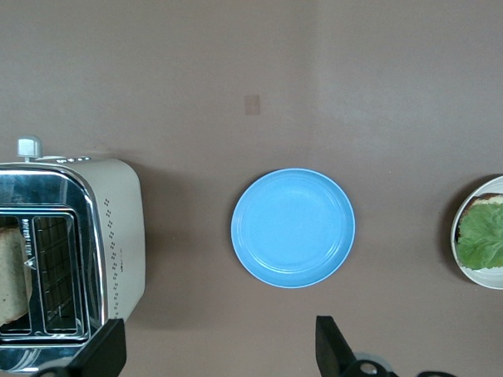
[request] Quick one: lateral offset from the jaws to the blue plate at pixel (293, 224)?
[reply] Right: 9.2 centimeters.
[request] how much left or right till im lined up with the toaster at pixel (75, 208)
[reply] Left: 16.9 centimeters.
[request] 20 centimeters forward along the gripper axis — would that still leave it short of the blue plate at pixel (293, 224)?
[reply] Yes.
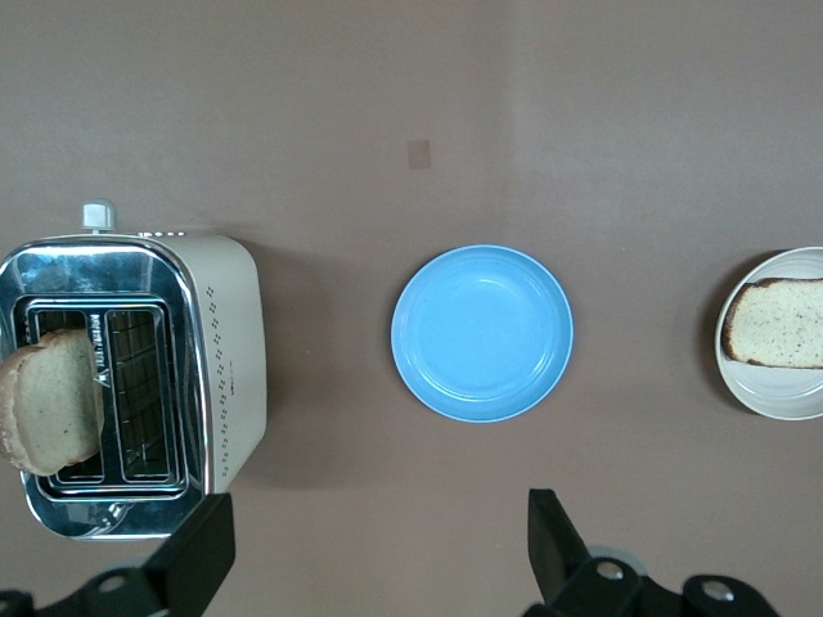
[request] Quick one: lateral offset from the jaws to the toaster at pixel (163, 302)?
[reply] Left: 17.9 centimeters.
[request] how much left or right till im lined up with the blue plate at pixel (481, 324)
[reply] Right: 8.3 centimeters.
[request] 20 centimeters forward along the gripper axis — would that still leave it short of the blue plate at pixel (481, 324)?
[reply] Yes.
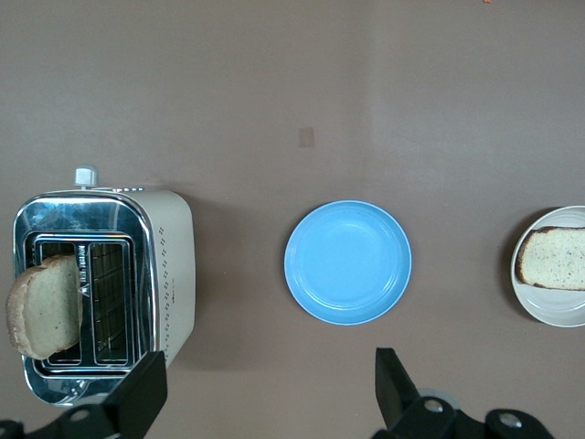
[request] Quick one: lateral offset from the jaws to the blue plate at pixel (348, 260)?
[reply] Right: 9.5 centimeters.
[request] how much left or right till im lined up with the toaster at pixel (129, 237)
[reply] Left: 16.9 centimeters.
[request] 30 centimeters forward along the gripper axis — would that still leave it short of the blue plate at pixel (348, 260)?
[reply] Yes.
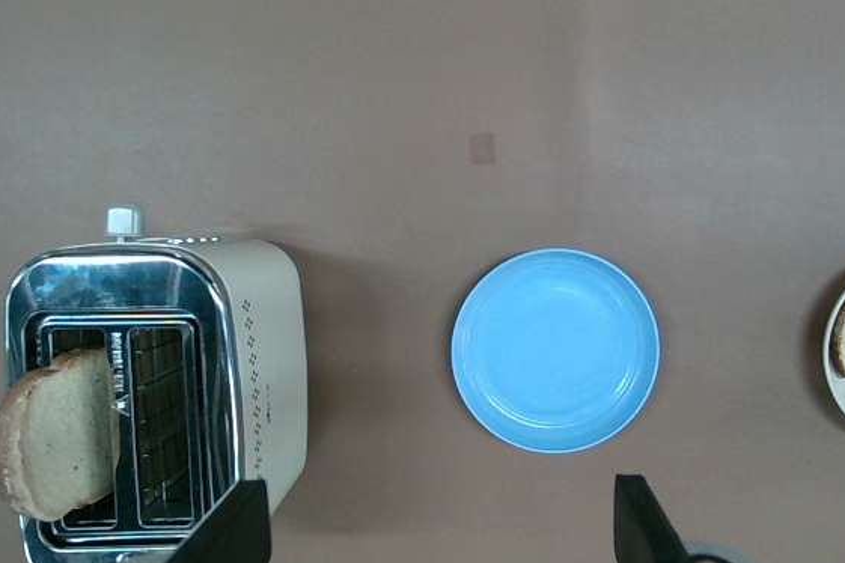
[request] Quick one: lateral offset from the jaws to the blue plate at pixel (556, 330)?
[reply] Right: 8.2 centimeters.
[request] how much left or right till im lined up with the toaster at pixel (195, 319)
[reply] Left: 18.2 centimeters.
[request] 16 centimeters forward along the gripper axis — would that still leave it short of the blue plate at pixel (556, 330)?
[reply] Yes.
